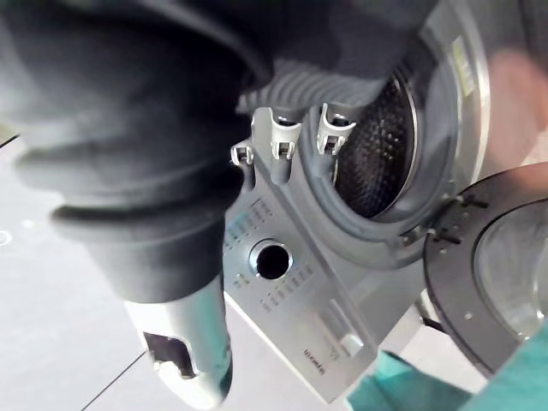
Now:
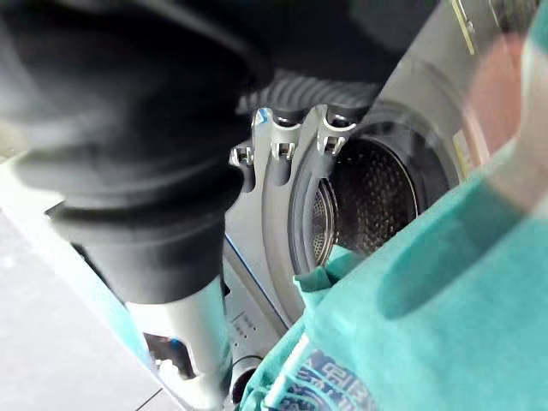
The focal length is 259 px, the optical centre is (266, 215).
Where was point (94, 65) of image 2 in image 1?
on the gripper
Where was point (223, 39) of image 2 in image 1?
on the gripper
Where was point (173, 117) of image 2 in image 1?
on the gripper
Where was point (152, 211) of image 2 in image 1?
on the gripper
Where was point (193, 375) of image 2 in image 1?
on the gripper
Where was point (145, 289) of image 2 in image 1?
on the gripper
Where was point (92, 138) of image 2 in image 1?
on the gripper
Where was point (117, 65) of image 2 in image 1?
on the gripper
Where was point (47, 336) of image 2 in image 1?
hidden
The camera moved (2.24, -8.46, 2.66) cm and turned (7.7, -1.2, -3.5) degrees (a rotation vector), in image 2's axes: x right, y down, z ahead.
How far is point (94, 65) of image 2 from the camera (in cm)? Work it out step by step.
In image 1: it moves with the camera, so can't triangulate
Depth by eye ≈ 3.7 cm
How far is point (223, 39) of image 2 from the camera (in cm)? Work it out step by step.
In image 1: it moves with the camera, so can't triangulate
Depth by eye ≈ 4.8 cm
